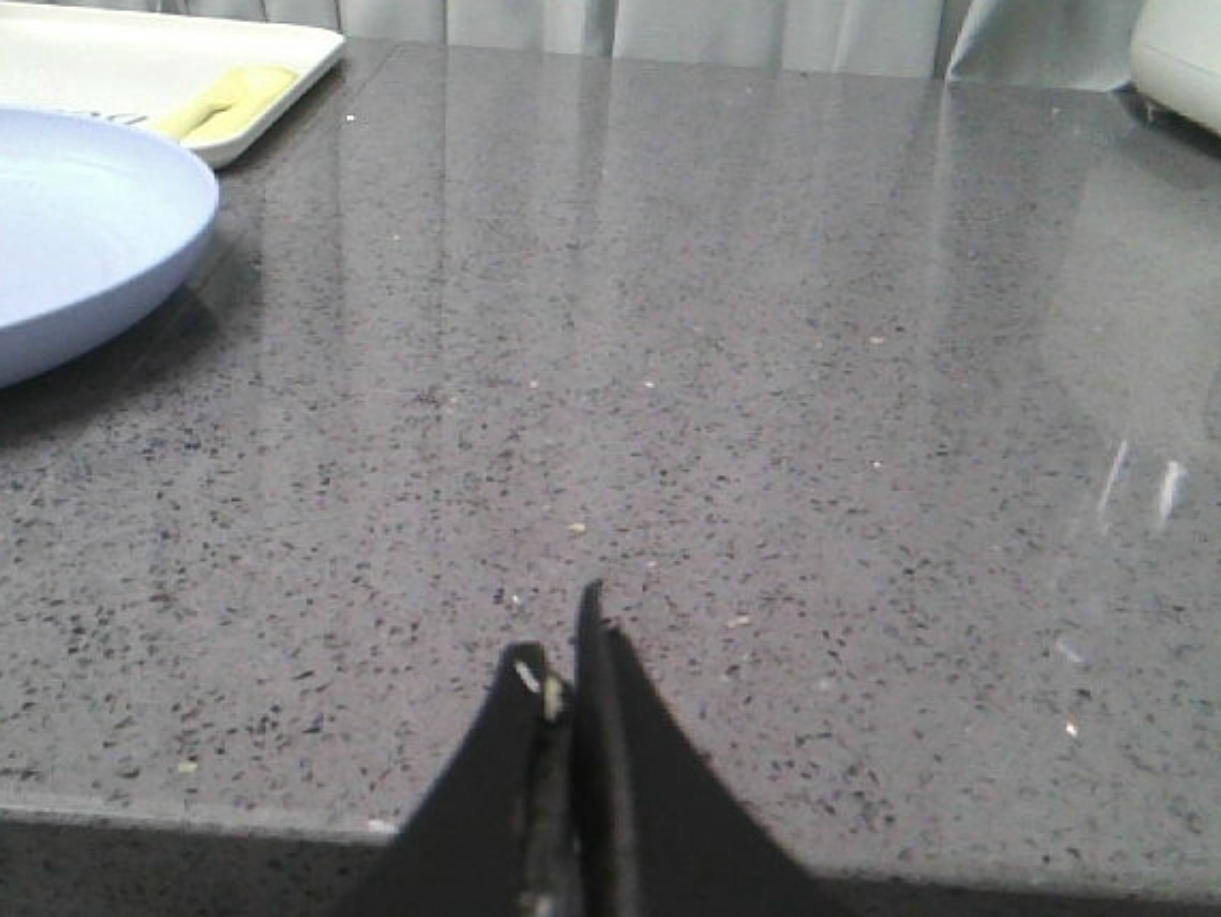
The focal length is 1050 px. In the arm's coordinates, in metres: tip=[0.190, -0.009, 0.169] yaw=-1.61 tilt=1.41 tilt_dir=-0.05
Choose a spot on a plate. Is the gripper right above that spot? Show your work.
Plate: at (31, 230)
Where the gripper would land: below the image
Gap right in the image ≈ -0.186 m
Gap up in the image ≈ 0.275 m
Image right, in the arm's axes = (cos(yaw), sin(yaw)) = (cos(-1.61), sin(-1.61)) = (-0.039, -0.999)
Image up, in the arm's axes = (-sin(yaw), cos(yaw)) = (0.999, -0.039)
Move = gap right × image right + gap up × image up = -0.186 × (-0.039, -0.999) + 0.275 × (0.999, -0.039) = (0.282, 0.175) m
Target = tip + move = (0.190, -0.009) + (0.282, 0.175) = (0.472, 0.166) m
Distance to move = √(0.282² + 0.175²) = 0.332 m
Lined up (within 0.02 m)? 0.332 ≥ 0.02, so no
